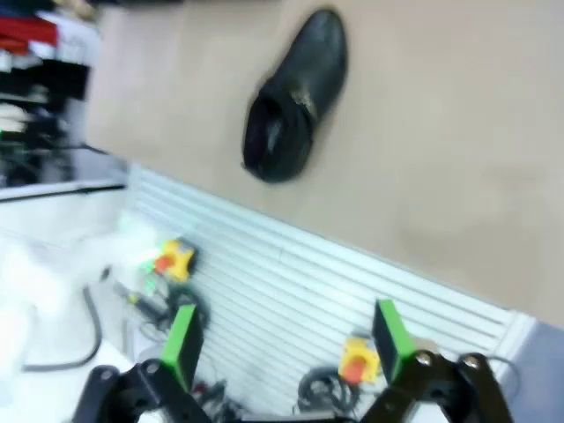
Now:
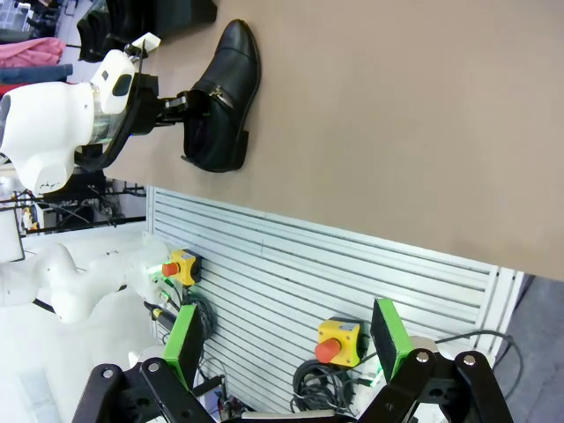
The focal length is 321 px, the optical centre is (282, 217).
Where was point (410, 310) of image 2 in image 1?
[430, 332]
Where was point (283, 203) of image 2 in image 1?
[345, 229]
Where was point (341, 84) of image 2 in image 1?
[439, 122]
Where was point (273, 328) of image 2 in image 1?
[279, 332]
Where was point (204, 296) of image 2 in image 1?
[197, 289]
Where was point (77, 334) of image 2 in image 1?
[47, 323]
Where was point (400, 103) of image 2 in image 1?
[494, 161]
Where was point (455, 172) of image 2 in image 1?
[525, 237]
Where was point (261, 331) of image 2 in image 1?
[263, 334]
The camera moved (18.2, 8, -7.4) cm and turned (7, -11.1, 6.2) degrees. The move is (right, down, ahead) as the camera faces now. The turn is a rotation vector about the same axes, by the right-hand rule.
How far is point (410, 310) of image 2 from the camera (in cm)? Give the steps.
Match in image 1: (430, 332)
Lens distortion: too large to triangulate
Estimated depth ≈ 52.9 cm
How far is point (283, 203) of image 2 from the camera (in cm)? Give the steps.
Match in image 1: (345, 229)
Lens distortion: small
Corrected for the turn = (345, 229) rotated by (-7, 11.1, -6.2) degrees = (417, 260)
Parallax in x = 417 - 283 = 134 px
Pixels from centre = 417 - 282 = 135 px
Depth = (focal length · move right - pixels from centre · move ahead) / parallax = (321 · 18.2 - 135 · (-7.4)) / 134 = (5842.2 - (-999)) / 134 = 6841.2 / 134 = 51.1 cm
